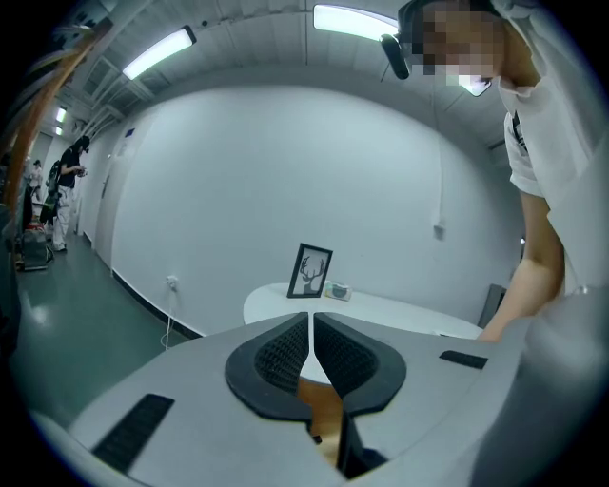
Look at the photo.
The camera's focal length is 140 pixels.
How much distance separates the camera from the spot at pixel (331, 226)?
1. 175.4cm
2. 37.8cm
3. 81.5cm
3
How do the spot at pixel (422, 192) and the spot at pixel (283, 312) compare, which is closer to the camera?
1. the spot at pixel (422, 192)
2. the spot at pixel (283, 312)
2
How far is the spot at pixel (349, 341) from where the picture was taken?
1. 6.7cm
2. 11.1cm
3. 4.1cm
1
how much deeper in the frame is the spot at pixel (202, 333) than the spot at pixel (353, 361)
1. 35.0cm
2. 76.5cm
2
Less than 180cm between the lens and the spot at pixel (353, 112)?
1. No
2. Yes
2
How far apart, point to point, are the spot at pixel (349, 341) and the spot at pixel (202, 333)?
1. 446.8cm
2. 127.6cm
3. 193.8cm
4. 294.3cm
2
Measure the straight-line distance from the spot at pixel (331, 226) to the spot at pixel (353, 112).
1. 158.2cm
2. 281.0cm
3. 50.1cm
4. 89.0cm
4
